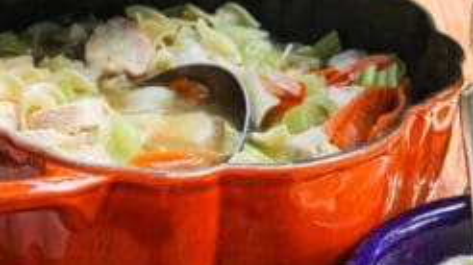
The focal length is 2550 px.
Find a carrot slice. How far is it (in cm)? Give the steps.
Pixel: (172, 160)
Opposite edges: (129, 162), (216, 158)
Apparent size = sqrt((216 - 129)^2 + (162 - 158)^2) = 87 px
Real size ≈ 3.6 cm
Distance = focal length * real size / apparent size = 2550 * 3.6 / 87 = 105.5 cm
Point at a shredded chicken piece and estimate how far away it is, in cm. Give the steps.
Pixel: (68, 116)
Opposite edges: (27, 123), (104, 110)
Apparent size = sqrt((104 - 27)^2 + (123 - 110)^2) = 78 px
Real size ≈ 3.3 cm
Distance = focal length * real size / apparent size = 2550 * 3.3 / 78 = 107.9 cm
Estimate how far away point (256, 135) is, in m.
1.109
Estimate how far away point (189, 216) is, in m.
1.013
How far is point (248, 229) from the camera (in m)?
1.024
